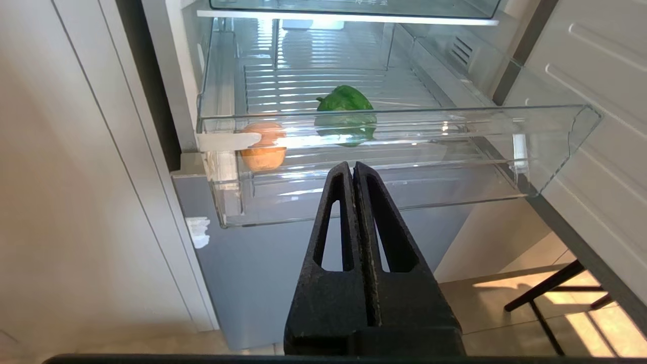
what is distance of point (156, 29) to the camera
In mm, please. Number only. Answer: 443
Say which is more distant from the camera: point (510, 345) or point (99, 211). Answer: point (510, 345)
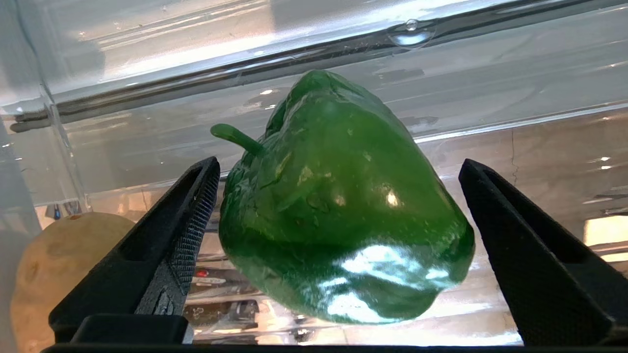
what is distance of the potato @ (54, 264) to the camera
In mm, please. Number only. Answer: 127
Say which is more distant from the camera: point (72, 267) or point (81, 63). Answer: point (81, 63)
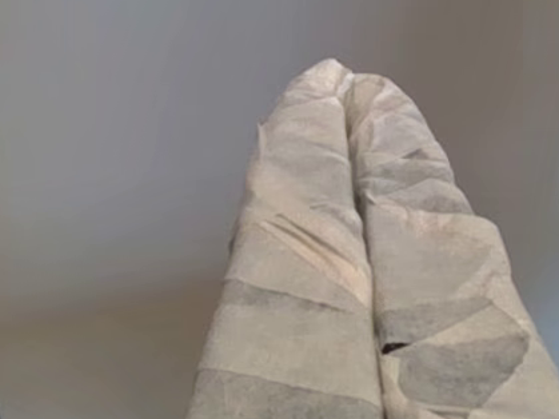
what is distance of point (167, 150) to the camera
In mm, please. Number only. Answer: 416
